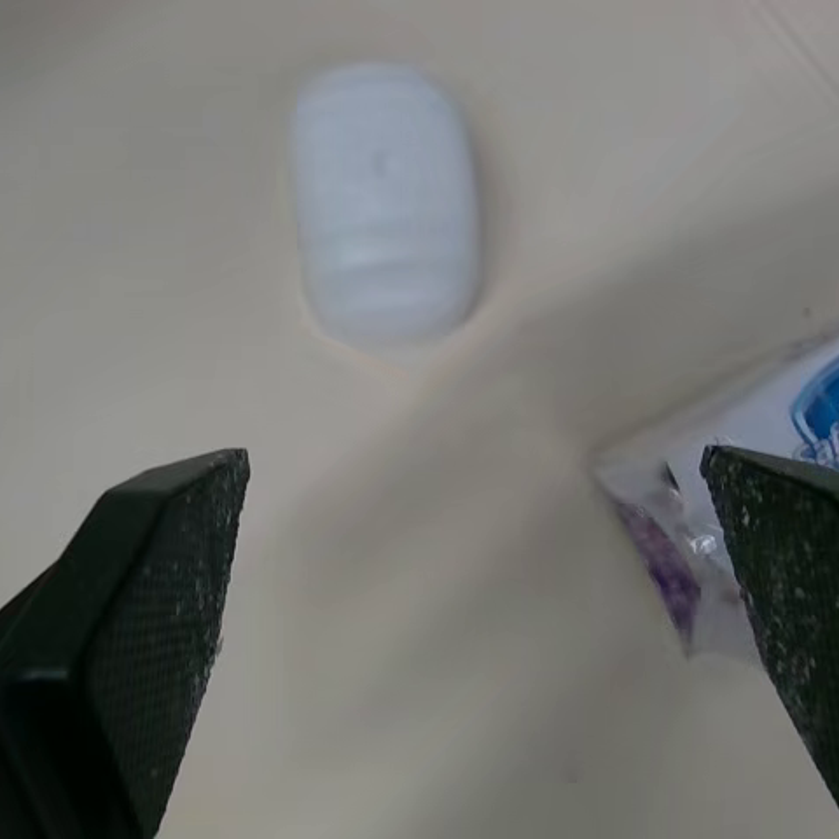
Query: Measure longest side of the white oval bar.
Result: Approx. 73 millimetres.
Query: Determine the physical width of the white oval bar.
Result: Approx. 50 millimetres.
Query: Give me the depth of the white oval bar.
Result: Approx. 171 millimetres.
